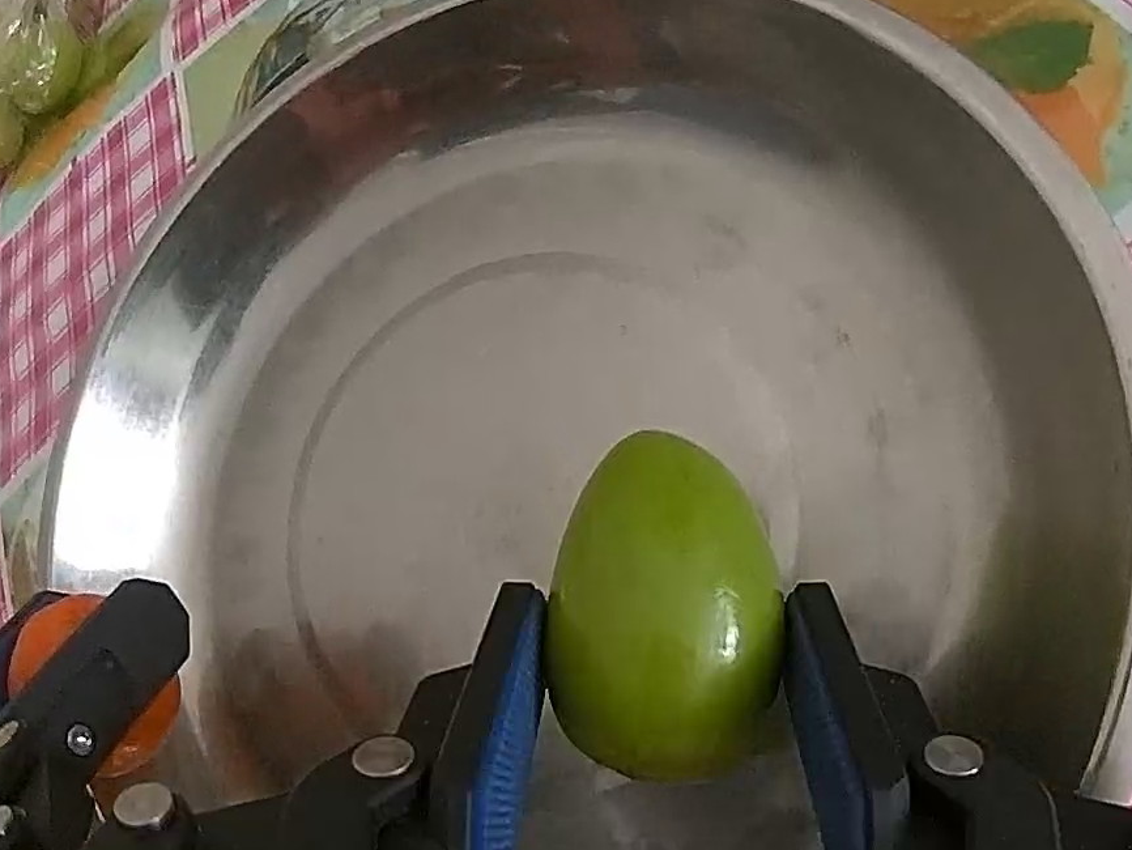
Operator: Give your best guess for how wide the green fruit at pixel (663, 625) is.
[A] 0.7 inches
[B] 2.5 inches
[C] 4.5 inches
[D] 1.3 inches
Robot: D
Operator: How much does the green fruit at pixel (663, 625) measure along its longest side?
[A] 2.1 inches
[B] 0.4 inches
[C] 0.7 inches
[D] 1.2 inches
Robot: A
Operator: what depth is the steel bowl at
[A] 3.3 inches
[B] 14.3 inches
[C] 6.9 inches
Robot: C
